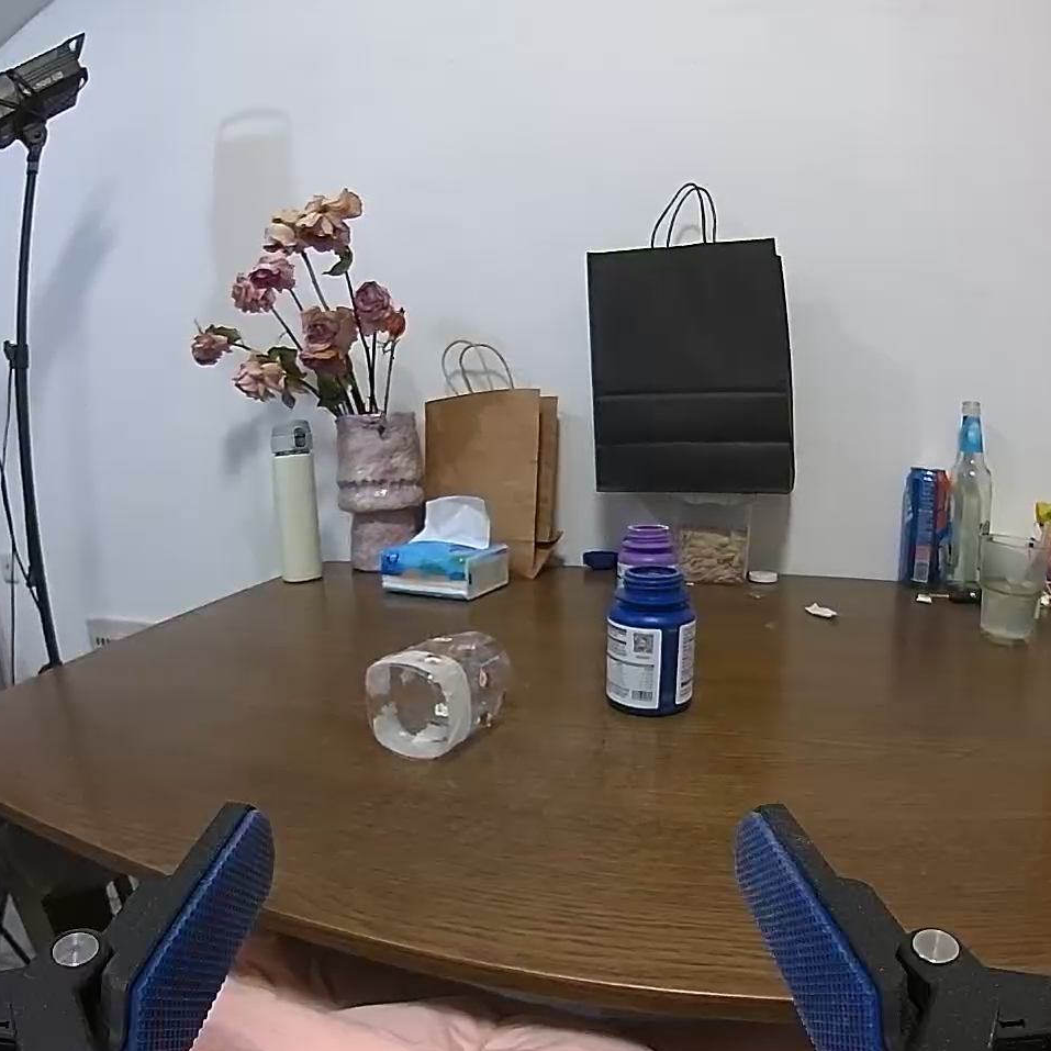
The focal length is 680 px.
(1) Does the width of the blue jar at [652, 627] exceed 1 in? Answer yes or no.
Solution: Yes
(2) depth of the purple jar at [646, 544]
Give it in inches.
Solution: Its depth is about 25.9 in.
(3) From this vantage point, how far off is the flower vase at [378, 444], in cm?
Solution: The depth is 94.2 cm.
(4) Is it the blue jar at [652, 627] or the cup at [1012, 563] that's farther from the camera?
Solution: The cup lies farther out.
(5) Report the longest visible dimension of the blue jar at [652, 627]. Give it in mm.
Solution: That's around 103 mm.
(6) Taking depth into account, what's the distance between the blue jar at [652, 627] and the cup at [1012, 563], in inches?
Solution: I'd say 17.1 in.
